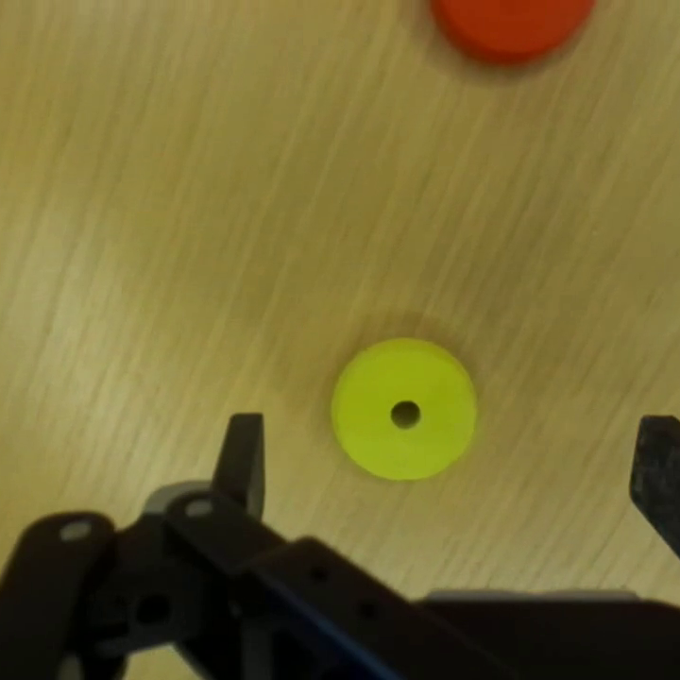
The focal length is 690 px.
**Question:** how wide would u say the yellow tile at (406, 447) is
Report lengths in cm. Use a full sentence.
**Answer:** A gripper closing on the yellow tile at (406, 447) needs an opening of about 3.6 cm.

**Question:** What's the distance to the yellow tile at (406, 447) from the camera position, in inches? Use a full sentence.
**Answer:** The depth of the yellow tile at (406, 447) is 6.9 in.

